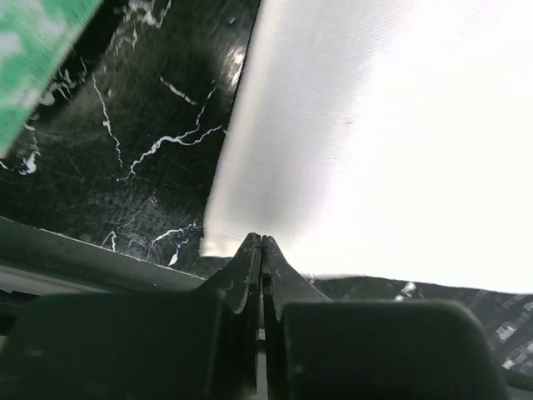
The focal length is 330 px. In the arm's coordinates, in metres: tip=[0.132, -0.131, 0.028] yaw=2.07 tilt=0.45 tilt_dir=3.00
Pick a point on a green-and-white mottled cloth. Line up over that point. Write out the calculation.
Green-and-white mottled cloth: pixel (39, 29)
Going straight down, the gripper lands at: (254, 224)
Offset right in the image ≈ -0.063 m
Offset up in the image ≈ 0.088 m
Image right, in the arm's axes = (cos(yaw), sin(yaw)) = (cos(2.07), sin(2.07)) = (-0.479, 0.878)
Image up, in the arm's axes = (-sin(yaw), cos(yaw)) = (-0.878, -0.479)
Move = offset right · image right + offset up · image up = -0.063 · (-0.479, 0.878) + 0.088 · (-0.878, -0.479) = (-0.047, -0.097) m
New position = tip + move = (0.132, -0.131) + (-0.047, -0.097) = (0.085, -0.228) m
Distance to move = √((-0.047)² + (-0.097)²) = 0.108 m
Lined up before moving (within 0.02 m)? 0.108 ≥ 0.02, so no
